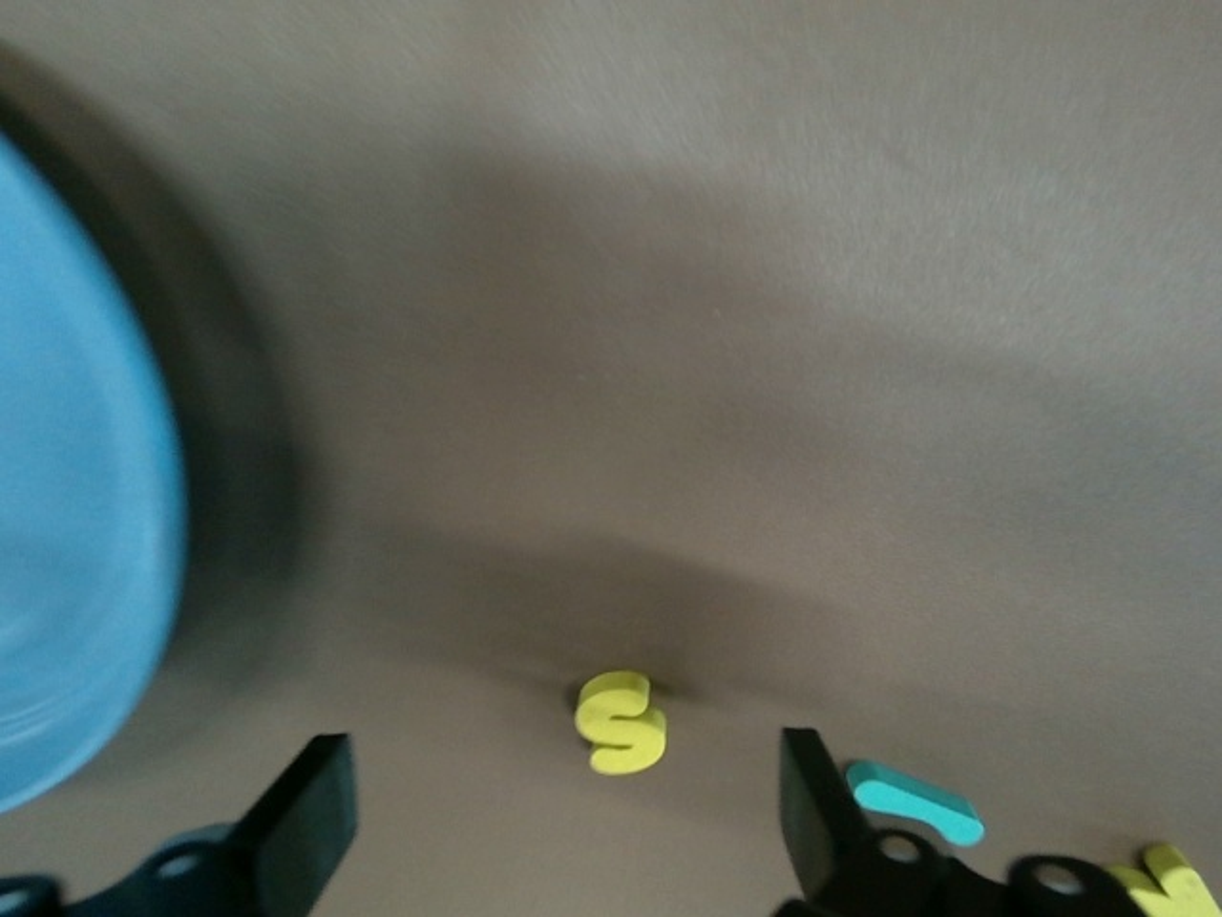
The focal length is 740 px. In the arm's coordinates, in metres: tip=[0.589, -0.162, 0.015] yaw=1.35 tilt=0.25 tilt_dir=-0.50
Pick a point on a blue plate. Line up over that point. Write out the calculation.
Blue plate: pixel (77, 554)
Where the gripper would land: (582, 682)
Offset right in the picture ≈ -0.125 m
Offset up in the picture ≈ 0.035 m
Picture right, in the arm's axes = (cos(yaw), sin(yaw)) = (cos(1.35), sin(1.35)) = (0.219, 0.976)
Picture up, in the arm's axes = (-sin(yaw), cos(yaw)) = (-0.976, 0.219)
Move = offset right · picture right + offset up · picture up = -0.125 · (0.219, 0.976) + 0.035 · (-0.976, 0.219) = (-0.062, -0.114) m
Goal = tip + move = (0.589, -0.162) + (-0.062, -0.114) = (0.527, -0.276) m
Length of the move = √((-0.062)² + (-0.114)²) = 0.130 m
Lined up to begin with (within 0.02 m)? 0.130 ≥ 0.02, so no
